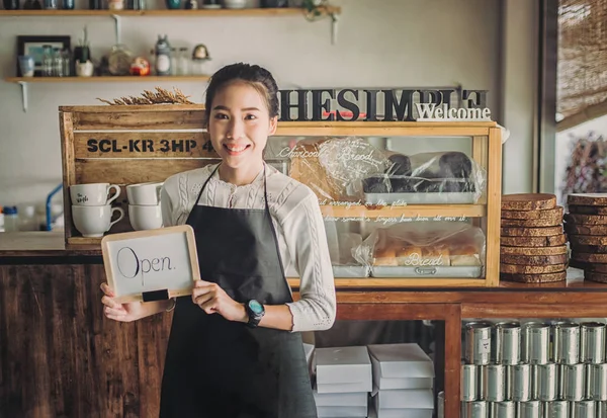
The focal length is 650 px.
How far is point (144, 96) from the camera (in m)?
1.934
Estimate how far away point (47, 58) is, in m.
4.199
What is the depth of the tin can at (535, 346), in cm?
190.8
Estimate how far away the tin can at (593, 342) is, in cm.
190.9
